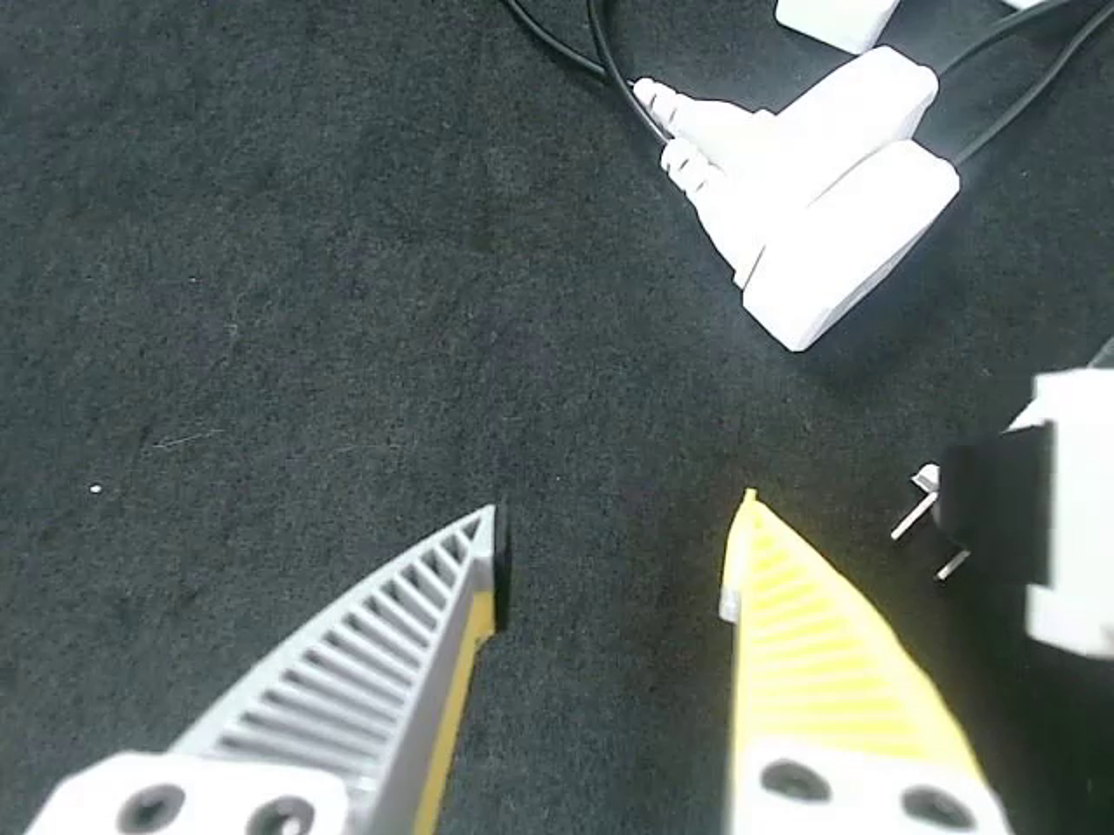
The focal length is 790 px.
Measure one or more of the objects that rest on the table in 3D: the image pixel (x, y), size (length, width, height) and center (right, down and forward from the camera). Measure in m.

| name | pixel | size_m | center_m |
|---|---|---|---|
| white power adapter | [827, 258] | [0.051, 0.023, 0.028] | [0.068, -0.039, 0.191] |
| white power plug | [810, 206] | [0.072, 0.068, 0.028] | [0.056, -0.053, 0.196] |

